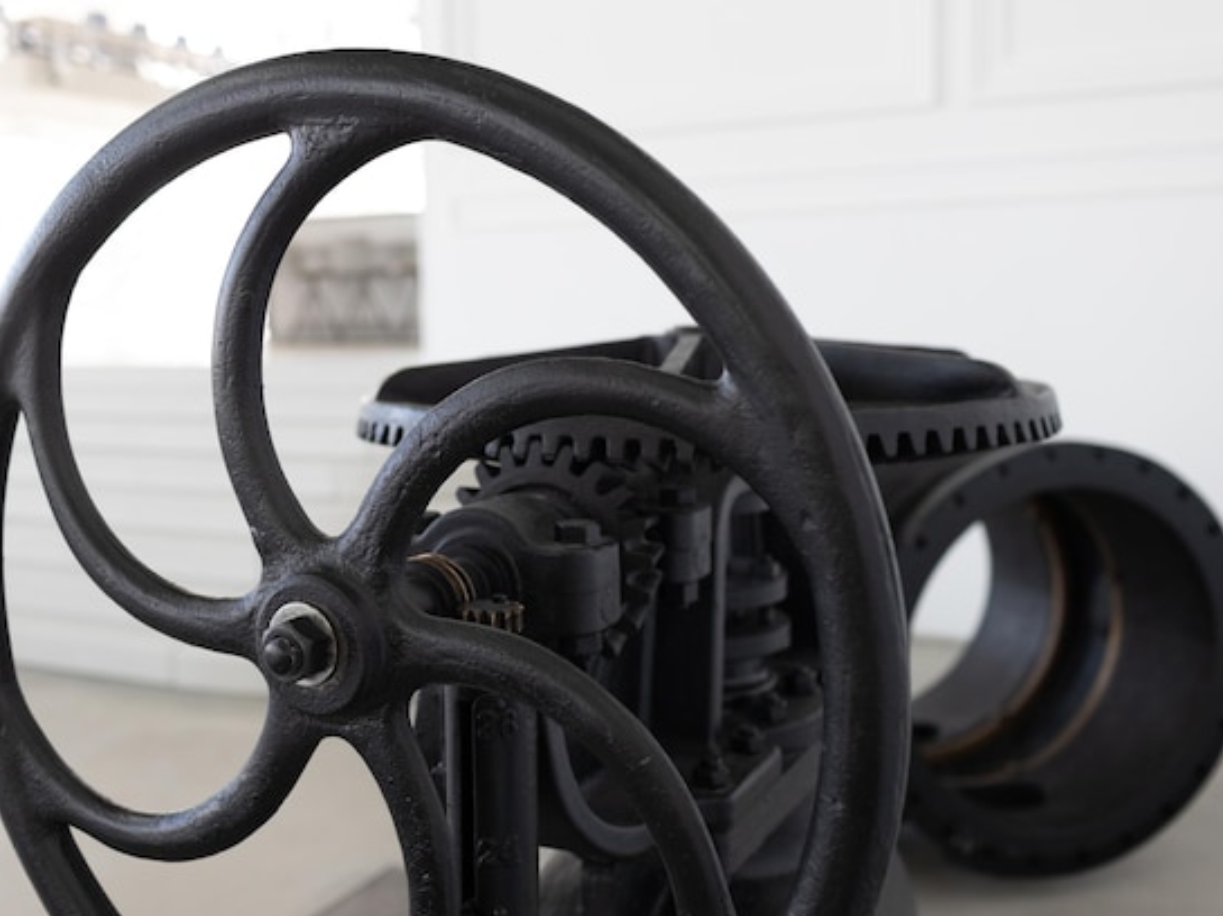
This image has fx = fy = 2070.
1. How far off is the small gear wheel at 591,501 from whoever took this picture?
Close to 130.3 cm.
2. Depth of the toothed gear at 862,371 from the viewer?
Depth: 153.5 cm.
